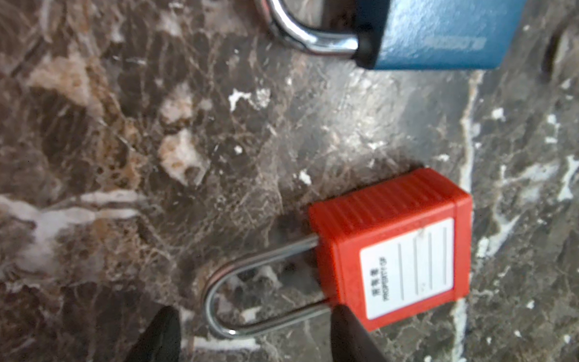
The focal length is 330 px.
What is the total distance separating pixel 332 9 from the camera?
8.8 centimetres

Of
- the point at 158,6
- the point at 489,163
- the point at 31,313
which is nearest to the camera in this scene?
the point at 158,6

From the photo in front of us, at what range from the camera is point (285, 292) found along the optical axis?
0.128 metres

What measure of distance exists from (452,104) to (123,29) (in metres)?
0.104

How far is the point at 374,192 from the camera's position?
113 millimetres

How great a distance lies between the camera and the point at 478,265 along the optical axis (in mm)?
153

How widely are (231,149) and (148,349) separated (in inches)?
2.02

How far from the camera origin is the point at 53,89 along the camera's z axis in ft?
0.249

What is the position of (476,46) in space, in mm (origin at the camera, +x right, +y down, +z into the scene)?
(49, -34, 89)

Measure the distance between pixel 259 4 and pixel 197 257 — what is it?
0.077m

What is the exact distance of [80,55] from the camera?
7.4cm

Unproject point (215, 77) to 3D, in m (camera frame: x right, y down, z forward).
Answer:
(-0.021, -0.027, 0.087)

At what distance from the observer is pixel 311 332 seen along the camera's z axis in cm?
14.1

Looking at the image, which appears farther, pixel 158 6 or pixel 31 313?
pixel 31 313

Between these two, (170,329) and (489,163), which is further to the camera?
(489,163)

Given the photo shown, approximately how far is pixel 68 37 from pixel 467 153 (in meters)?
0.131

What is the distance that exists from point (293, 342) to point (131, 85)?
11.0 cm

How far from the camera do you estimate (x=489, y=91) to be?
116 millimetres

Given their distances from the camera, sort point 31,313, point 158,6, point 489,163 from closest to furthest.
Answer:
point 158,6, point 31,313, point 489,163

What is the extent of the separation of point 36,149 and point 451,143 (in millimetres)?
130

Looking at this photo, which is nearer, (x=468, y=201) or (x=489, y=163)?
(x=468, y=201)

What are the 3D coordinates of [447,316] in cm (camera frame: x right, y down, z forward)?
(6.7, 5.4, 16.1)

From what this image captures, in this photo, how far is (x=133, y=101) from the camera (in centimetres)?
8.3
